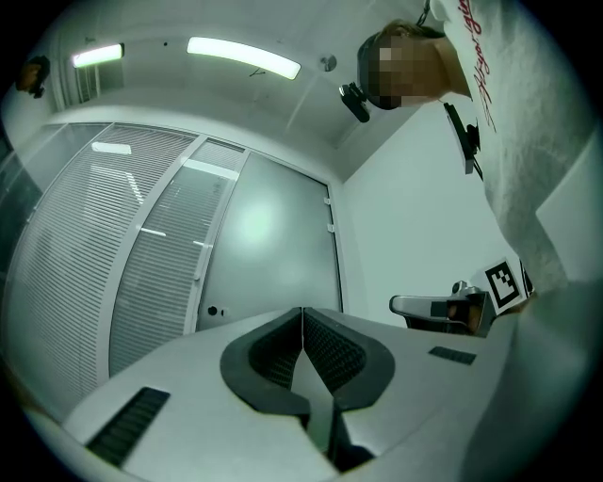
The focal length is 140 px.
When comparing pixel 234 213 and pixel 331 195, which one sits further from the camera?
pixel 331 195

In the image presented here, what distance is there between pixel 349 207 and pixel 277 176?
80.5 cm

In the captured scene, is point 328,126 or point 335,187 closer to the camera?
point 335,187

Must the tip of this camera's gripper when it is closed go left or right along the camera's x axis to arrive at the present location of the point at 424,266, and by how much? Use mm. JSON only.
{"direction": "right", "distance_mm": 748}

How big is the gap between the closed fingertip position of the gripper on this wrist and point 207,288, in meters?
0.696

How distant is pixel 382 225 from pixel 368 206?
0.851ft

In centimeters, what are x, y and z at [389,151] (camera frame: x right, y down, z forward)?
(85.3, -85.1, 111.7)

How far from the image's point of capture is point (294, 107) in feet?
5.703

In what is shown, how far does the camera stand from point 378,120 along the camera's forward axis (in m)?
1.680

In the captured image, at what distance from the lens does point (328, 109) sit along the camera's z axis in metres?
1.786

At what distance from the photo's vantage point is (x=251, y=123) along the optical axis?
1.371 m

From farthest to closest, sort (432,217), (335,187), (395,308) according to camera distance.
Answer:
(335,187) > (432,217) > (395,308)

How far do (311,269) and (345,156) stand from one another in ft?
6.779

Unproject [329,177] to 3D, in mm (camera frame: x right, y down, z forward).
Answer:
(323, -712, 1551)

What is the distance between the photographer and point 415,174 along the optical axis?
0.864 metres

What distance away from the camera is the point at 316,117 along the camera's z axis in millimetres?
1892

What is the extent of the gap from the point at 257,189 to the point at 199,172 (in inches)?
17.47

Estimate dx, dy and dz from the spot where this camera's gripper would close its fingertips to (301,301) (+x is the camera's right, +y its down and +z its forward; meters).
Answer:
(-0.004, 0.318, 0.686)

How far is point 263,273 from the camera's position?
2.511 ft

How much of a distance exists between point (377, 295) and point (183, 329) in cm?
119.4

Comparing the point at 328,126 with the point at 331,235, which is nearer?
the point at 331,235

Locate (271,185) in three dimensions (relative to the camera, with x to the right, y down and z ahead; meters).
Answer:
(-0.235, -0.423, 1.081)

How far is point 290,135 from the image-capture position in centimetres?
164.2

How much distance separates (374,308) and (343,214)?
2.885 ft

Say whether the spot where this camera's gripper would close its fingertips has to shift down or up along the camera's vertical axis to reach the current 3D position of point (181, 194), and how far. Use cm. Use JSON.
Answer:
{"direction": "up", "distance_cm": 32.9}

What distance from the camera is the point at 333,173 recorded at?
1.656 metres

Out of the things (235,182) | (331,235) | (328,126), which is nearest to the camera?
(235,182)
